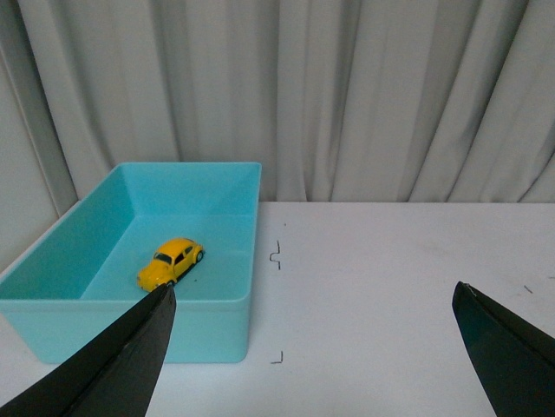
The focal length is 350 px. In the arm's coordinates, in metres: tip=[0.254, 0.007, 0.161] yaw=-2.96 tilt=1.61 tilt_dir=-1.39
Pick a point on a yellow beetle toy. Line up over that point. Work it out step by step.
Yellow beetle toy: at (171, 263)
Where the gripper would land: below the image
Offset right in the image ≈ -0.135 m
Offset up in the image ≈ 0.273 m
Image right, in the arm's axes = (cos(yaw), sin(yaw)) = (cos(-2.96), sin(-2.96)) = (-0.984, -0.181)
Image up, in the arm's axes = (-sin(yaw), cos(yaw)) = (0.181, -0.984)
Move = offset right × image right + offset up × image up = -0.135 × (-0.984, -0.181) + 0.273 × (0.181, -0.984) = (0.182, -0.244) m
Target = tip + move = (0.254, 0.007) + (0.182, -0.244) = (0.436, -0.237) m
Distance to move = √(0.182² + (-0.244)²) = 0.304 m
Lined up already (within 0.02 m)? 0.304 ≥ 0.02, so no
